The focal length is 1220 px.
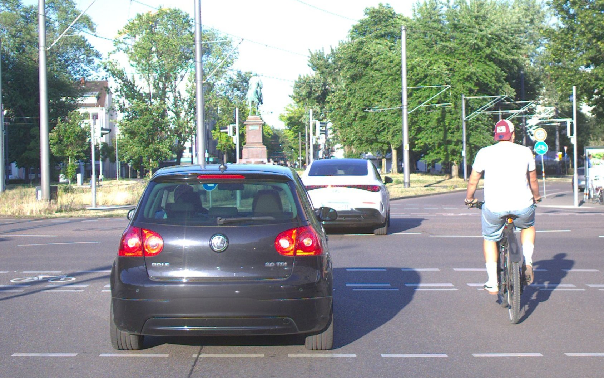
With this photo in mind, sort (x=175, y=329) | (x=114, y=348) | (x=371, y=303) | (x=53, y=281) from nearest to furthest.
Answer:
(x=175, y=329) → (x=114, y=348) → (x=371, y=303) → (x=53, y=281)

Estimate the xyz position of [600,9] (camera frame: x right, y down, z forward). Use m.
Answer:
(14.89, -8.89, 61.00)

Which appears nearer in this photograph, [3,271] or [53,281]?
[53,281]

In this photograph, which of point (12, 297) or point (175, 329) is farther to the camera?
point (12, 297)

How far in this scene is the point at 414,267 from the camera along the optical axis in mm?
16420

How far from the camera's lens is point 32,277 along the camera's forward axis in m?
15.3

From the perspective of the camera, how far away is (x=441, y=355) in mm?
9556

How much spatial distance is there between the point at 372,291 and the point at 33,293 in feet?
12.4

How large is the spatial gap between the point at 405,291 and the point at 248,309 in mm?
5069

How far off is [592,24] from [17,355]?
47.6 meters

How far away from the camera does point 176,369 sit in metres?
8.76

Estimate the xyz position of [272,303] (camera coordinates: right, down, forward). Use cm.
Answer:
(-21, 81, 875)

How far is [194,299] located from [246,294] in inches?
15.7

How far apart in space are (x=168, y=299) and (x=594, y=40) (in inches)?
1882

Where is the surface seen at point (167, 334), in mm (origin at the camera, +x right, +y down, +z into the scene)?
(-953, 1023, 8688)

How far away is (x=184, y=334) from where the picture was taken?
8.65m

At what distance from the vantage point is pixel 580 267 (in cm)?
1665

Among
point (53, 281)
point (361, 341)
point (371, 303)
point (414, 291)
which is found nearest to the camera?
point (361, 341)

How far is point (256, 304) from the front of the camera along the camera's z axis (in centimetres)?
890

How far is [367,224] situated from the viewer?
22.5 metres

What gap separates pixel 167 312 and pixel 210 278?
0.39 metres

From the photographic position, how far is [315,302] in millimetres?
8811

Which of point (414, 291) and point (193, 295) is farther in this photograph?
point (414, 291)
